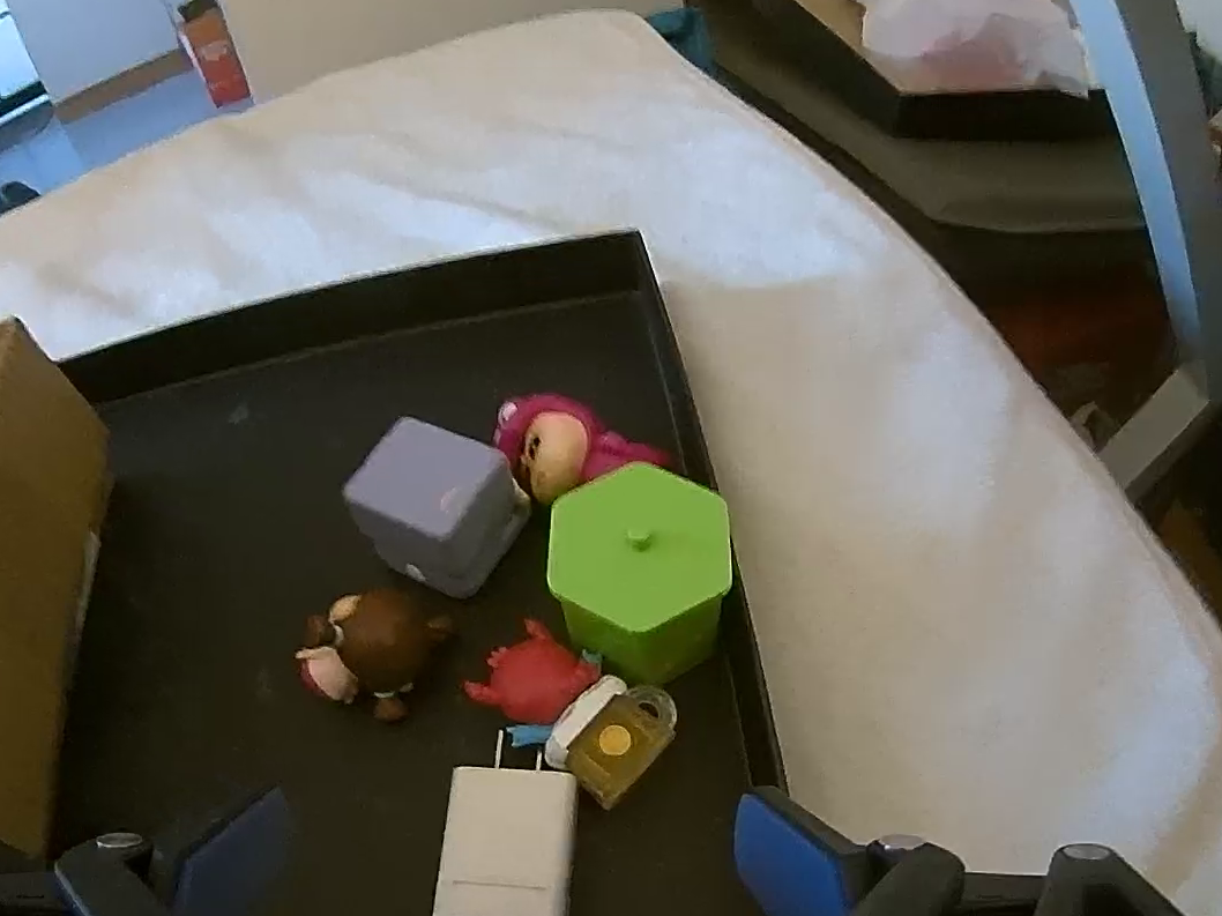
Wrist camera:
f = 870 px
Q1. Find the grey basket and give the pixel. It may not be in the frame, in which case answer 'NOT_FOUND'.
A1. NOT_FOUND

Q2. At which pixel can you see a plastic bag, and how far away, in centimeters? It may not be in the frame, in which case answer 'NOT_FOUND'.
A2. (962, 24), 40 cm

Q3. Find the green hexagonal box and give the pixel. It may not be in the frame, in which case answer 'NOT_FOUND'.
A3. (639, 567)

